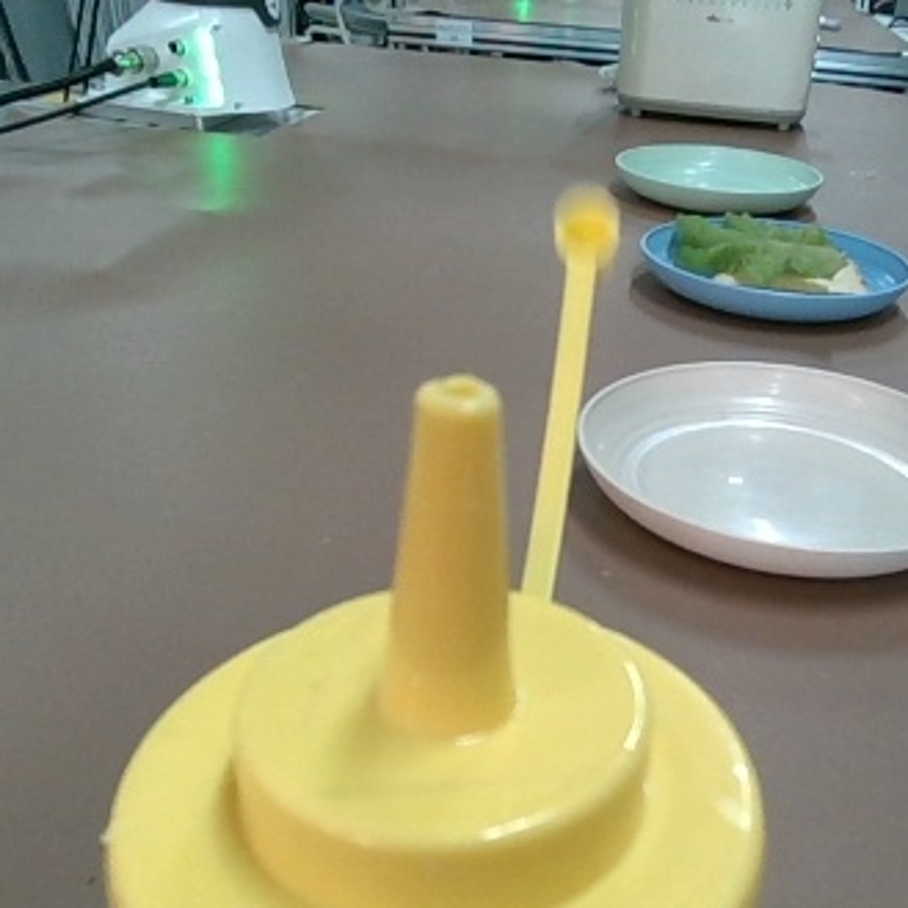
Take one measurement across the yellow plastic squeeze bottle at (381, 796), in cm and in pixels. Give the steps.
Physical size ≈ 5.8 cm
Endpoints: (117, 796), (757, 796)
Size in the image = 757 - 117 = 640 px
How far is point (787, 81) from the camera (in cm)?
135.8
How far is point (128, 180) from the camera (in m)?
0.934
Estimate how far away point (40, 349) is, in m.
0.598
